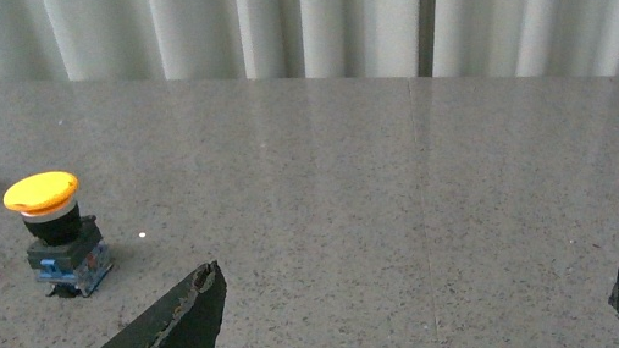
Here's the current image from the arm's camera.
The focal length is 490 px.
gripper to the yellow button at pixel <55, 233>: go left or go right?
Left
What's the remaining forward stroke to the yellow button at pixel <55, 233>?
0.157 m
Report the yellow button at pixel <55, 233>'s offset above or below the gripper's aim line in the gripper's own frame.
Down by 0.114 m
